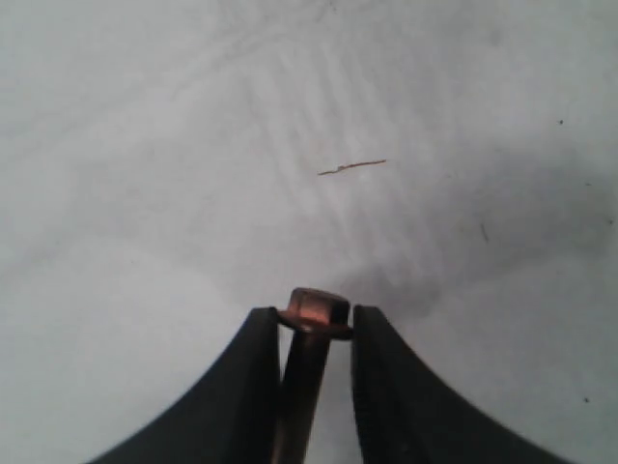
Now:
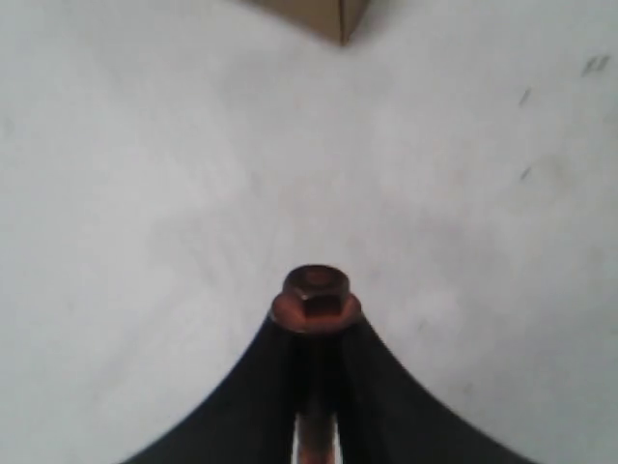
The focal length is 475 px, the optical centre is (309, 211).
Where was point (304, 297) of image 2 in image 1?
moved
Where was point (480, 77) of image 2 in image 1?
out of view
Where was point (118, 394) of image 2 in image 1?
[65, 218]
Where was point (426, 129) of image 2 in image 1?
out of view
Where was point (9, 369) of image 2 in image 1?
out of view
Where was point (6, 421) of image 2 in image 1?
out of view
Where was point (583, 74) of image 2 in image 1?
out of view
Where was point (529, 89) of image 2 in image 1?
out of view
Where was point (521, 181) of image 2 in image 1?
out of view
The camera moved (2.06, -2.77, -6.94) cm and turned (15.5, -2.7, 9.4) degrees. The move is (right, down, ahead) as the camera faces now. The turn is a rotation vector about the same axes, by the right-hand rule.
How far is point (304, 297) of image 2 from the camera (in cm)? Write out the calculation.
Match in image 1: it moved, so can't triangulate
Depth ≈ 9.3 cm
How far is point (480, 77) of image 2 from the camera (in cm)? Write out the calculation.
Match in image 1: out of view, so can't triangulate
Depth ≈ 22.2 cm
